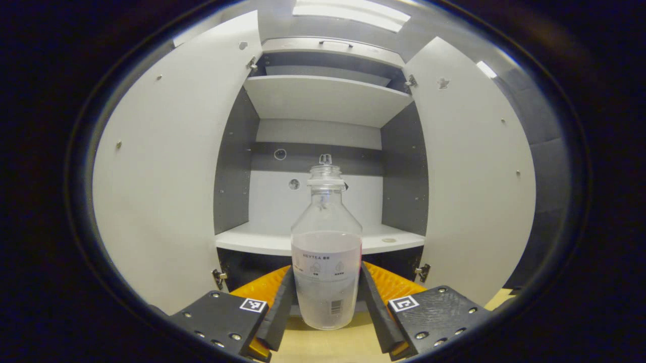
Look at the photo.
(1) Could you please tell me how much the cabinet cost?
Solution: I'm sorry, but the cabinet's price can't be told from this photo.
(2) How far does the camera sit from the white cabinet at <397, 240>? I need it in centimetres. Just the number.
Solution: 32.7
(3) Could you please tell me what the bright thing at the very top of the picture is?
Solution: A ceiling light.
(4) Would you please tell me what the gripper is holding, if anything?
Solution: The gripper is holding a clear plastic bottle with a label printed on it.
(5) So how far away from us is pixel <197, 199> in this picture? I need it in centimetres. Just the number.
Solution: 22.0
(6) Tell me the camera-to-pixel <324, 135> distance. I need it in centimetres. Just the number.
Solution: 57.4
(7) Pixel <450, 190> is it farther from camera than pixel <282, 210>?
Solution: nope
